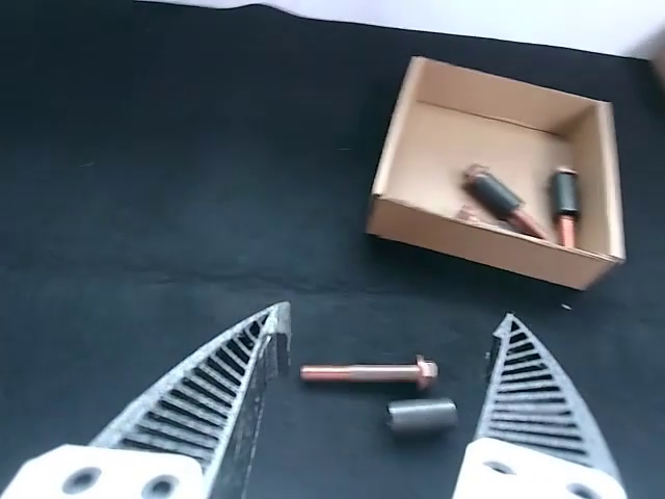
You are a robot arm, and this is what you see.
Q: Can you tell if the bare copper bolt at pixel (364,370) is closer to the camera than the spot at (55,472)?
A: No
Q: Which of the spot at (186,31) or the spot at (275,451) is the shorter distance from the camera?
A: The spot at (275,451)
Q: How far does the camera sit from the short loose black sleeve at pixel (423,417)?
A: 24.1 cm
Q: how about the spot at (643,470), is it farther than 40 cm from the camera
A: No
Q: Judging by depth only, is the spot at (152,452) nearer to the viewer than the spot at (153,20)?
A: Yes
